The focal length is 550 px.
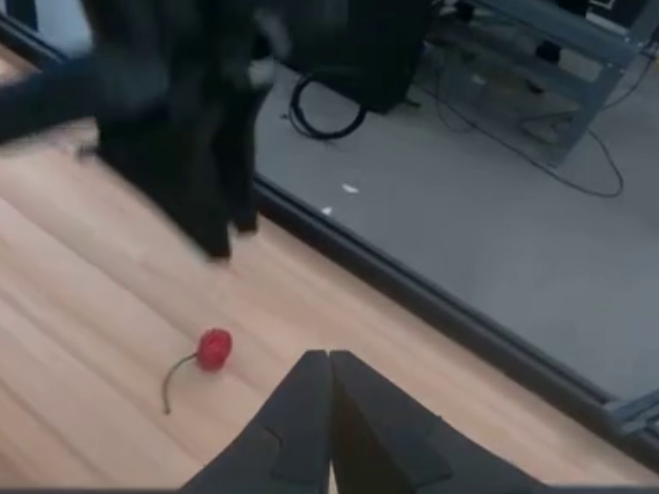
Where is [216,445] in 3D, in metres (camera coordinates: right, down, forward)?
(-0.062, 0.109, 0.292)

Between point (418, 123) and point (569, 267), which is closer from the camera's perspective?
point (569, 267)

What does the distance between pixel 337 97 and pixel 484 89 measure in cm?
100.7

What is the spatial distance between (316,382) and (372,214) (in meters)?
1.876

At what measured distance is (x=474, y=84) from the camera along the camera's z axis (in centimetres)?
304.8

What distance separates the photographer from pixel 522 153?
2.636 meters

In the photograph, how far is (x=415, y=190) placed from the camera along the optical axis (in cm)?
214.8

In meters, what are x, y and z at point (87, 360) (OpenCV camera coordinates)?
(-0.140, 0.066, 0.304)

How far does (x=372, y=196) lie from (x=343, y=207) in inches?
6.20

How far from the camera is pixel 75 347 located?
1.009 feet

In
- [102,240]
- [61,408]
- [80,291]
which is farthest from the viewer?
[102,240]

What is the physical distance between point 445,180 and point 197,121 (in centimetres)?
212.5

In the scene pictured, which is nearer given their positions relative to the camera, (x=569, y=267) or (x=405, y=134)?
(x=569, y=267)

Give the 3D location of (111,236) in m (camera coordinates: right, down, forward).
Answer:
(-0.154, -0.007, 0.377)

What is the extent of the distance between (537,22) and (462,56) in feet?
2.154

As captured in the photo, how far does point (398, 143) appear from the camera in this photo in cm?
236.6

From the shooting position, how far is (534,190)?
2424mm

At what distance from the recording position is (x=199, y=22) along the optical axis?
217mm

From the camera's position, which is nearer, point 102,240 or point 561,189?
point 102,240

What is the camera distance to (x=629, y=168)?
2.845m

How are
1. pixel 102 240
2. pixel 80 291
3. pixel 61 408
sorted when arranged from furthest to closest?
pixel 102 240 > pixel 80 291 > pixel 61 408

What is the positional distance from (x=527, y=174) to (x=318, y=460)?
262.3 cm

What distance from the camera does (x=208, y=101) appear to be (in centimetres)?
22.3
